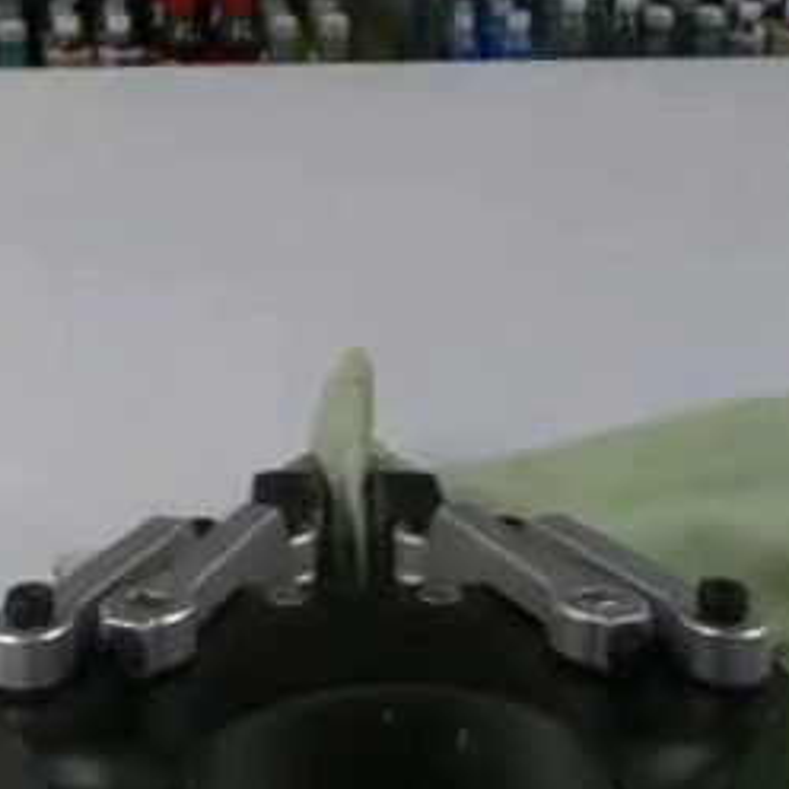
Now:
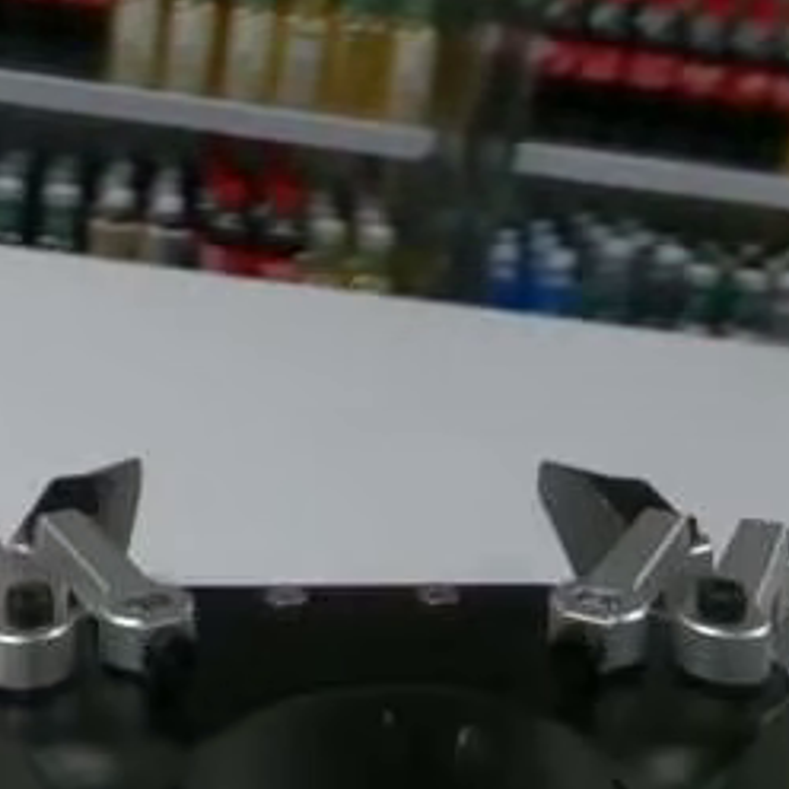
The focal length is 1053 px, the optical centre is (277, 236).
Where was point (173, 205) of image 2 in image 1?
[123, 24]
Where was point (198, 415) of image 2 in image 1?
[177, 198]
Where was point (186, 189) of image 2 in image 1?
[133, 6]
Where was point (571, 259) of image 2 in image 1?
[528, 19]
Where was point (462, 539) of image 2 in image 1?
[445, 271]
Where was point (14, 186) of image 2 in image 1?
out of view
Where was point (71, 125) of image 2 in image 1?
out of view
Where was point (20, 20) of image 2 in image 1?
out of view
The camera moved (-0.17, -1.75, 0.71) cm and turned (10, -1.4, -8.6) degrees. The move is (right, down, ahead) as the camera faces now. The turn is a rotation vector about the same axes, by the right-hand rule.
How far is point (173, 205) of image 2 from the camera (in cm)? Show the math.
Same point in image 1: (123, 24)
Lens distortion: small
Without the rotation = (123, 24) rotated by (-10, 1.4, 8.6) degrees = (171, 192)
Shift in y = 192 - 205 = -13 px
Pixels from centre = 192 - 236 = -44 px
Depth = (focal length * move down - pixels from centre * move ahead) / shift = (1053 * (-1.75) - (-44) * 0.71) / (-13) = (-1842.75 - (-31.24)) / (-13) = -1811.51 / (-13) = 139.3 cm
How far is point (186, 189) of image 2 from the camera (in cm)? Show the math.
Same point in image 1: (133, 6)
Lens distortion: small
Without the rotation = (133, 6) rotated by (-10, 1.4, 8.6) degrees = (184, 177)
Shift in y = 177 - 189 = -12 px
Pixels from centre = 177 - 236 = -59 px
Depth = (focal length * move down - pixels from centre * move ahead) / shift = (1053 * (-1.75) - (-59) * 0.71) / (-12) = (-1842.75 - (-41.89)) / (-12) = -1800.86 / (-12) = 150.1 cm
